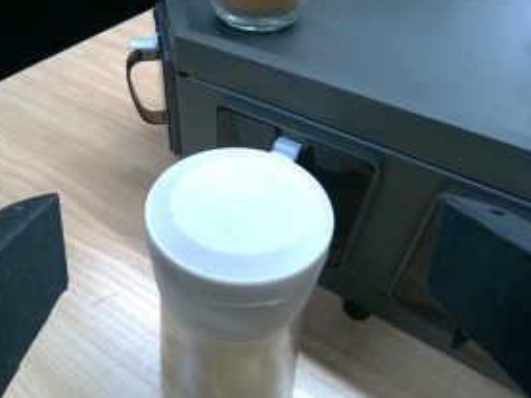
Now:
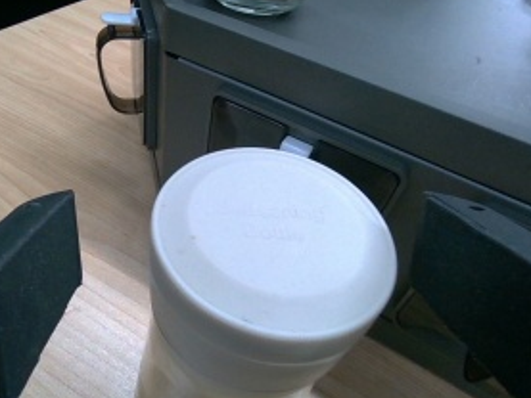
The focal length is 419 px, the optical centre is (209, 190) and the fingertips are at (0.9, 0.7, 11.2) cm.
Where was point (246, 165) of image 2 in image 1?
[221, 160]
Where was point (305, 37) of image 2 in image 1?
[301, 49]
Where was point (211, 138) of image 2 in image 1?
[219, 142]
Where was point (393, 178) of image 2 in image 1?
[369, 170]
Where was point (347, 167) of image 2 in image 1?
[332, 161]
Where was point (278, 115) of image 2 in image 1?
[272, 120]
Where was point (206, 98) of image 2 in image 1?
[211, 108]
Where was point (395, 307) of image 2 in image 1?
[390, 285]
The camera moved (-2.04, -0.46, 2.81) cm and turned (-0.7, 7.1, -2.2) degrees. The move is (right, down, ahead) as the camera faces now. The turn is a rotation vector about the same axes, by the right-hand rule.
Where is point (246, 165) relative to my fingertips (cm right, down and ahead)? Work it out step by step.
In image 1: (221, 160)
Lens distortion: small
Without the rotation = (221, 160) rotated by (0.7, -7.1, 2.2) degrees = (170, 154)
Shift in x = 170 - 246 = -76 px
Pixels from centre = 170 - 209 = -39 px
Depth = (focal length * move right - pixels from centre * move ahead) / shift = (419 * (-2.04) - (-39) * 2.81) / (-76) = (-854.76 - (-109.59)) / (-76) = -745.17 / (-76) = 9.8 cm
Right of the camera = (x - centre x) * depth / focal length = (246 - 209) * 9.8 / 419 = 0.9 cm
Down from the camera = (y - centre y) * depth / focal length = (165 - 190) * 9.8 / 419 = -0.6 cm
Offset = (right, down, depth) - fingertips = (0.9, -0.6, 9.8) - (0.9, 0.7, 11.2) = (0.0, -1.3, -1.4) cm
Is that point where the fingertips would close? maybe
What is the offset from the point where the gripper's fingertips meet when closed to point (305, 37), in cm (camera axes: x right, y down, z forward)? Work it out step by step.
In image 1: (301, 49)
Lens distortion: small
Without the rotation = (301, 49) rotated by (0.7, -7.1, 2.2) degrees = (253, 49)
Shift in x = 253 - 305 = -52 px
Pixels from centre = 253 - 209 = 44 px
Depth = (focal length * move right - pixels from centre * move ahead) / shift = (419 * (-2.04) - 44 * 2.81) / (-52) = (-854.76 - 123.64) / (-52) = -978.4 / (-52) = 18.8 cm
Right of the camera = (x - centre x) * depth / focal length = (305 - 209) * 18.8 / 419 = 4.3 cm
Down from the camera = (y - centre y) * depth / focal length = (37 - 190) * 18.8 / 419 = -6.9 cm
Offset = (right, down, depth) - fingertips = (4.3, -6.9, 18.8) - (0.9, 0.7, 11.2) = (3.4, -7.6, 7.6) cm
Is that point where the fingertips would close? no
